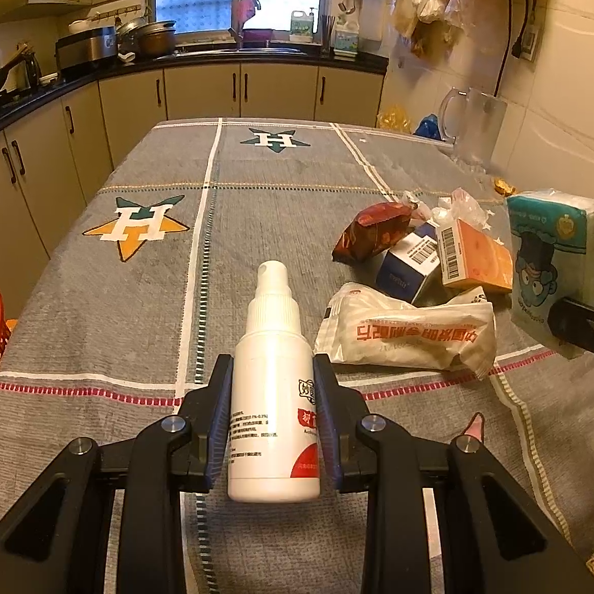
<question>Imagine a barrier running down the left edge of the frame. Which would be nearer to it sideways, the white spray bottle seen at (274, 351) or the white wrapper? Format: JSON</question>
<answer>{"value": "the white spray bottle"}</answer>
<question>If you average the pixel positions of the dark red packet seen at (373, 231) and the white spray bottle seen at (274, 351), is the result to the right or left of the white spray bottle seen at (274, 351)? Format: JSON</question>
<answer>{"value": "right"}</answer>
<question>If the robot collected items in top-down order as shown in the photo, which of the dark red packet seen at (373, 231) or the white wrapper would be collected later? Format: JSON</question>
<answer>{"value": "the white wrapper"}</answer>
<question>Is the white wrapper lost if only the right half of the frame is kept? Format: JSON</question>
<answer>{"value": "no"}</answer>
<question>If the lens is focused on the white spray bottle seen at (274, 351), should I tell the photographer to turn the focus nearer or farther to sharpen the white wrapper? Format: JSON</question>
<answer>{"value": "farther"}</answer>
